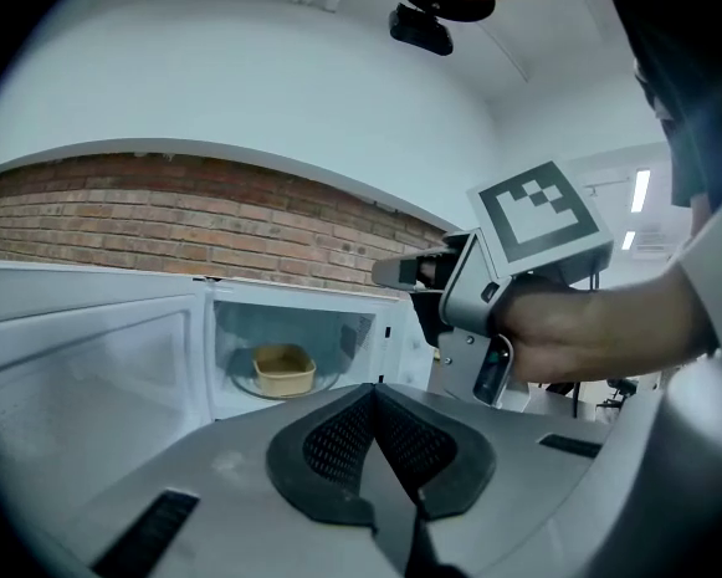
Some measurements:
**Give the depth of pixel x=491, y=298 relative to the camera. (in centimeters)**
8.6

**Distance from camera to pixel x=457, y=366: does it exceed 20 cm?**
no

**More than 24 cm between the camera and pixel x=375, y=317?**
yes

